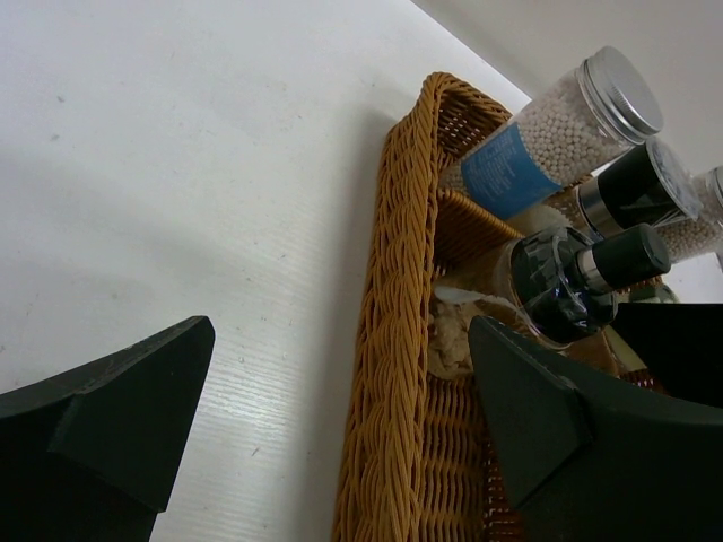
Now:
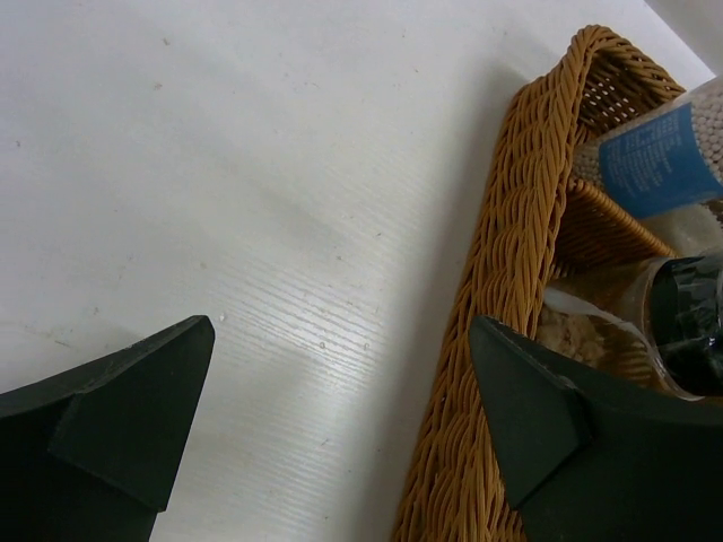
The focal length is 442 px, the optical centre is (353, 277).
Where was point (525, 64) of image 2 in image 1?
[393, 108]
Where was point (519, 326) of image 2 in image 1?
[413, 312]
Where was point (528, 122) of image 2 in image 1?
[400, 151]
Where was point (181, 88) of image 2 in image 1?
[79, 139]
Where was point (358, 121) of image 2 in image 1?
[252, 160]
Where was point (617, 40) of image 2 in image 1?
[459, 82]
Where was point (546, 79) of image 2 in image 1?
[409, 116]
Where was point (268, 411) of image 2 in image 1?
[194, 428]
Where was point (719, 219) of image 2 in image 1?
[560, 211]
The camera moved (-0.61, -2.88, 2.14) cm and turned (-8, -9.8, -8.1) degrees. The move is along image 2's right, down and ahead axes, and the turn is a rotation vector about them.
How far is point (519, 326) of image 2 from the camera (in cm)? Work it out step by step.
Match in image 1: (413, 312)
Lens distortion: small
Corrected for the turn = (413, 312) rotated by (8, 9.8, 8.1) degrees = (491, 264)
Shift in y = 264 - 326 = -62 px
Pixels from centre = 264 - 277 = -13 px
Depth = (focal length * move down - pixels from centre * move ahead) / shift = (442 * (-2.88) - (-13) * 2.14) / (-62) = (-1272.96 - (-27.82)) / (-62) = -1245.14 / (-62) = 20.1 cm
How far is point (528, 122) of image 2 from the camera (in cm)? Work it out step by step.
Match in image 1: (400, 151)
Lens distortion: small
Corrected for the turn = (400, 151) rotated by (8, 9.8, 8.1) degrees = (507, 89)
Shift in y = 89 - 122 = -33 px
Pixels from centre = 89 - 277 = -188 px
Depth = (focal length * move down - pixels from centre * move ahead) / shift = (442 * (-2.88) - (-188) * 2.14) / (-33) = (-1272.96 - (-402.32)) / (-33) = -870.64 / (-33) = 26.4 cm
